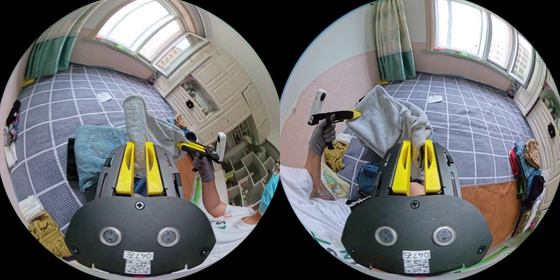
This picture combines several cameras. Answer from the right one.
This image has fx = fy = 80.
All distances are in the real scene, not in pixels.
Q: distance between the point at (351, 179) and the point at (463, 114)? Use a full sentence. The actual distance between the point at (351, 179) and the point at (463, 114) is close to 39.4 in.
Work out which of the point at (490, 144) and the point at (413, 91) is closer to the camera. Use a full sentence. Of the point at (490, 144) and the point at (413, 91), the lower depth value goes to the point at (490, 144).
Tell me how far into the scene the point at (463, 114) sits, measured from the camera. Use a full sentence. By my estimate, the point at (463, 114) is 25.1 in from the camera.
